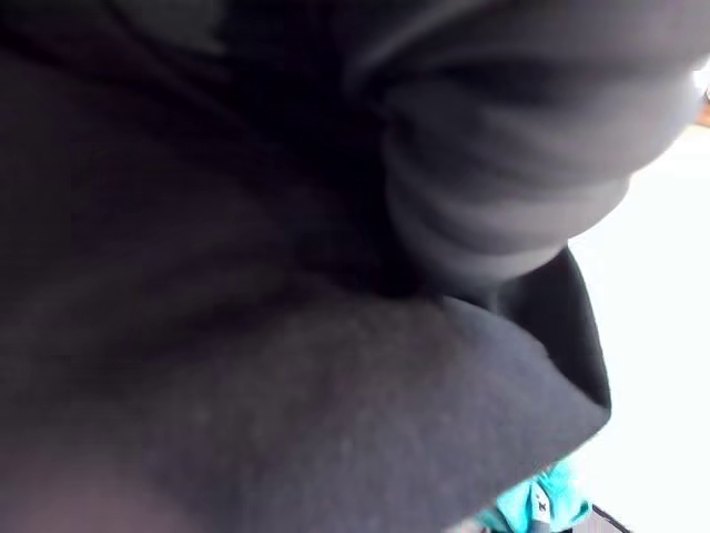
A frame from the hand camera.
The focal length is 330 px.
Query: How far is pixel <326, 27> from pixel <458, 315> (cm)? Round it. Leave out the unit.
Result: 6
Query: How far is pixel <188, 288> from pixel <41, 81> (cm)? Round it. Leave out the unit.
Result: 7
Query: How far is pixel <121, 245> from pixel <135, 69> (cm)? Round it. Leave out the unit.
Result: 5
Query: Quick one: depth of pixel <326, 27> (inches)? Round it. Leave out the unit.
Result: 3
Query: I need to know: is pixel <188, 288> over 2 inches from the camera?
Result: yes
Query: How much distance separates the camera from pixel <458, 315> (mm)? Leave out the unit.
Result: 72
